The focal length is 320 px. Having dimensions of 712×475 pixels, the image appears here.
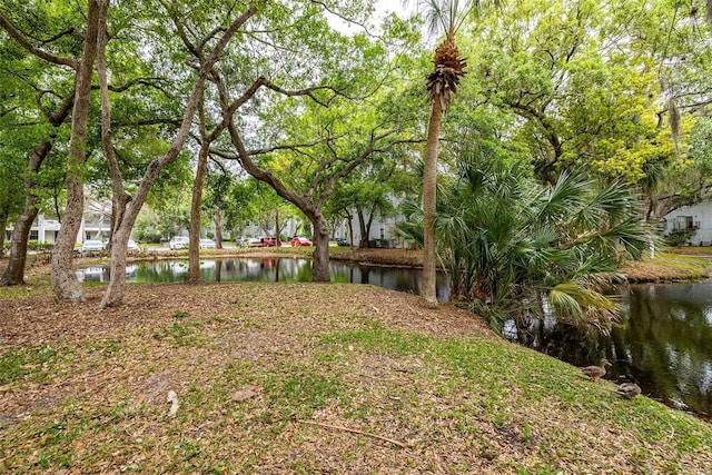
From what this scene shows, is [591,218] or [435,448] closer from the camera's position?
[435,448]

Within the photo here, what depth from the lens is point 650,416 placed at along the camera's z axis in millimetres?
3369

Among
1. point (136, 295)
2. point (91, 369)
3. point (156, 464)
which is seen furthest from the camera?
point (136, 295)

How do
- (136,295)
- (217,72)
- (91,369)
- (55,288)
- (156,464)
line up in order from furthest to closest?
(217,72) → (136,295) → (55,288) → (91,369) → (156,464)

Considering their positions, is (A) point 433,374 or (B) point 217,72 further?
(B) point 217,72

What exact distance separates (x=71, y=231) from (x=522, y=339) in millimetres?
9172

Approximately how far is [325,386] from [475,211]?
16.6 feet

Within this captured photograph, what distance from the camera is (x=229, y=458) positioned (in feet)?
7.93

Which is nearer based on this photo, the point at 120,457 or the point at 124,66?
the point at 120,457

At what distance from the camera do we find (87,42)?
5.41 meters

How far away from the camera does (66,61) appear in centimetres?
590

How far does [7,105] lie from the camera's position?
809 cm

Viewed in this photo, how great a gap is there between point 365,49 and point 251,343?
25.0ft

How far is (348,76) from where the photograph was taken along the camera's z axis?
27.9ft

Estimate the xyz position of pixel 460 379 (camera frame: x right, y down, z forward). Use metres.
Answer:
(1.25, 1.71, 3.80)

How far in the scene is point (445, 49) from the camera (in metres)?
6.75

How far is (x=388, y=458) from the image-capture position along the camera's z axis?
251cm

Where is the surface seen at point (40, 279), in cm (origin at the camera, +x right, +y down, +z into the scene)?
(-989, 133, 994)

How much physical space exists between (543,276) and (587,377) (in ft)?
8.85

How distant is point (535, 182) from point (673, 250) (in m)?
20.8

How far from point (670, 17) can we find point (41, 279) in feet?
74.9

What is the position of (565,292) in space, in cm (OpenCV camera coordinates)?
(390, 101, 590)

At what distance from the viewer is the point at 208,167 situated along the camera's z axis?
1123cm
